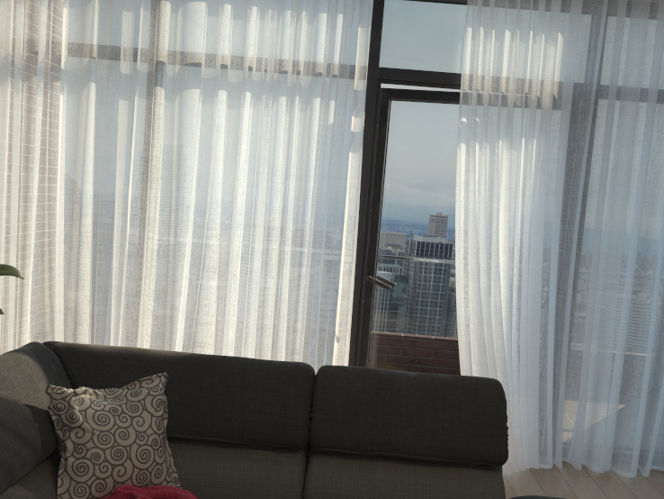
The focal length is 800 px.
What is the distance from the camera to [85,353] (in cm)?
272

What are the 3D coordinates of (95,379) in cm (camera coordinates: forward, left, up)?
(263, 78, -43)

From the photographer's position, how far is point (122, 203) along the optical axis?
13.7 ft

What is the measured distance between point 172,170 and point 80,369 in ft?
5.64

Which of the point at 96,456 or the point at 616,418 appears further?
the point at 616,418

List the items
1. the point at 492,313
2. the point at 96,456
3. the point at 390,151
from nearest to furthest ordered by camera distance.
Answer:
the point at 96,456 → the point at 492,313 → the point at 390,151

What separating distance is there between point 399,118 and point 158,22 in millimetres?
1405

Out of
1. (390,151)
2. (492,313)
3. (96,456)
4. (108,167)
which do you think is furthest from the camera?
(390,151)

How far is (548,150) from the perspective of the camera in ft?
13.2

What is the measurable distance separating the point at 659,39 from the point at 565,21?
475mm

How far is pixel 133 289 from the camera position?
4.24 metres

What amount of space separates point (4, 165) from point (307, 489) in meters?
2.65

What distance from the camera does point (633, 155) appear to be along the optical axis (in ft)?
13.5

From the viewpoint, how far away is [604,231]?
13.7ft

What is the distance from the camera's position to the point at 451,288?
180 inches

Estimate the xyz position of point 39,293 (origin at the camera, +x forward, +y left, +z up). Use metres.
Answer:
(4.24, 1.55, -0.23)

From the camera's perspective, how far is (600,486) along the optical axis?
3.97 meters

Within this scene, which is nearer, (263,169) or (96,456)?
(96,456)

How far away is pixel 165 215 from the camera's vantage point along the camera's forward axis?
417 cm

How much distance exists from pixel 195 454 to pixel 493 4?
2.69 m

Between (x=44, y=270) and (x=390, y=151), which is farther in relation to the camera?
(x=390, y=151)

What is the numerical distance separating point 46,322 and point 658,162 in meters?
3.32

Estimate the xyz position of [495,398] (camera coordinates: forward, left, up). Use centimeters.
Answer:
(262, -54, -49)
